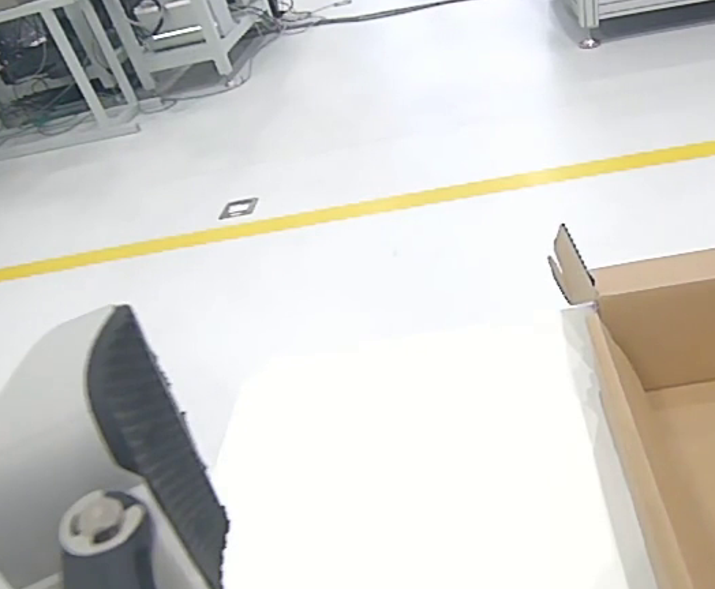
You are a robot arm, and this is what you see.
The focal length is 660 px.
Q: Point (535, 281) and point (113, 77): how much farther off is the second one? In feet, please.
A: approximately 6.4ft
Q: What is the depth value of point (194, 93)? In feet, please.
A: approximately 11.9ft
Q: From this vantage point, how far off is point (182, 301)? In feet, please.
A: approximately 6.6ft
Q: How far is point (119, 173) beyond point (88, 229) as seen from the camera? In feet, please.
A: approximately 1.3ft
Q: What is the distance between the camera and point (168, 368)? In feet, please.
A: approximately 5.8ft
